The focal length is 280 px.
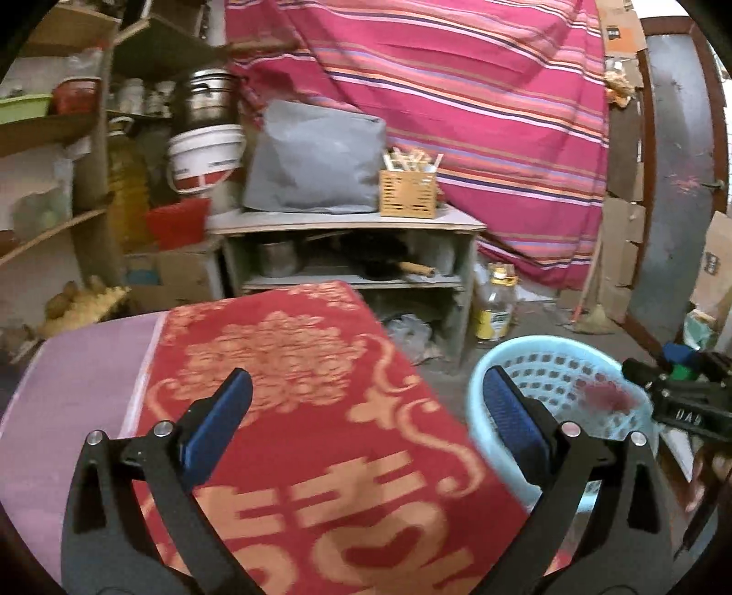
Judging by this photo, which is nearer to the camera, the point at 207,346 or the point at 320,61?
the point at 207,346

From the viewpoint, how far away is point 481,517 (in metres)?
0.150

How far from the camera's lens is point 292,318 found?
1.367 ft

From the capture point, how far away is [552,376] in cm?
33.5

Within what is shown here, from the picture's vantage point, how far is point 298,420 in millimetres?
250

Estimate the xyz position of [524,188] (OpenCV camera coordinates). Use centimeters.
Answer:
(69.4, -45.3, 104.3)

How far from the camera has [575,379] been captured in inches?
12.28

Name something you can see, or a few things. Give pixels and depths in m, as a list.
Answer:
- red cloth [320, 412]: 0.260 m

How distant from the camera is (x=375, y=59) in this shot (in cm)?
80.4

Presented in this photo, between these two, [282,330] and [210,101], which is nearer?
[282,330]

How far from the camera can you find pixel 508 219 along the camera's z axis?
1106 mm

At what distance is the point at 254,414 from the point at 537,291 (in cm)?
154.6

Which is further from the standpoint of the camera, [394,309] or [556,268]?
[556,268]

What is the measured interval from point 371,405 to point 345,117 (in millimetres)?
768

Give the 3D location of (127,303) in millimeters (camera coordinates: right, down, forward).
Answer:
(-761, 39, 664)

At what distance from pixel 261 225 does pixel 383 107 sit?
64.9 centimetres

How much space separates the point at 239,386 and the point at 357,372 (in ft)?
0.740

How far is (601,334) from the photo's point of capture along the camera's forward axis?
3.671 ft
